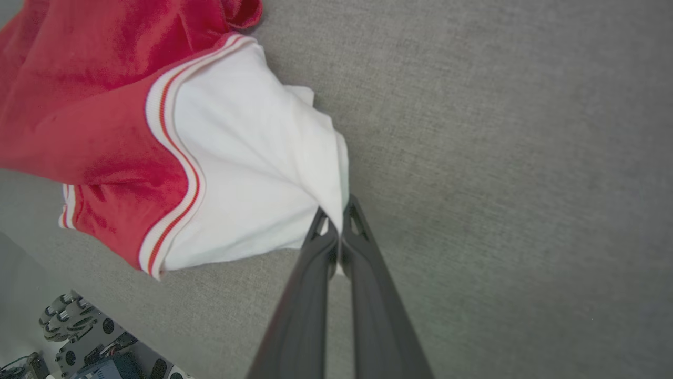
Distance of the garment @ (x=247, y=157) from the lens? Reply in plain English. Somewhere near 111 millimeters.
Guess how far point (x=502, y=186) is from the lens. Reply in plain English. I'd estimate 121 millimeters.
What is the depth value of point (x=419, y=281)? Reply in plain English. Close to 126 millimeters.
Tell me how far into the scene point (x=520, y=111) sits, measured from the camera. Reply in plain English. That's 123 millimeters.
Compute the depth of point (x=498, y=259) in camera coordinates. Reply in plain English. Depth: 120 millimeters.
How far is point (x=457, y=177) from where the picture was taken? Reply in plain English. 125 millimeters, roughly.
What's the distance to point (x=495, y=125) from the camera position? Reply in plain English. Roughly 124 millimeters from the viewpoint.
